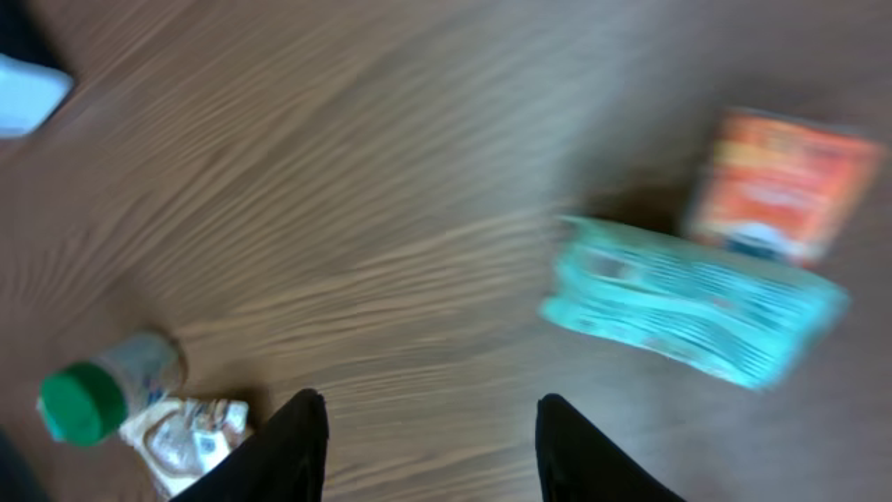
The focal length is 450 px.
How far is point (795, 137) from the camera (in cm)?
20.3
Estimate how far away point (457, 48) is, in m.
0.264
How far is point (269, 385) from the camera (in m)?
0.398
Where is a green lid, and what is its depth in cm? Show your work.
Location: (81, 398)
Edges: (65, 370), (100, 439)
Size in the image = sqrt((100 - 65)**2 + (439 - 370)**2) = 77 px
Real size ~ 6.2 cm
Distance = focal length * real size / size in the image = 450 * 6.2 / 77 = 36.2 cm
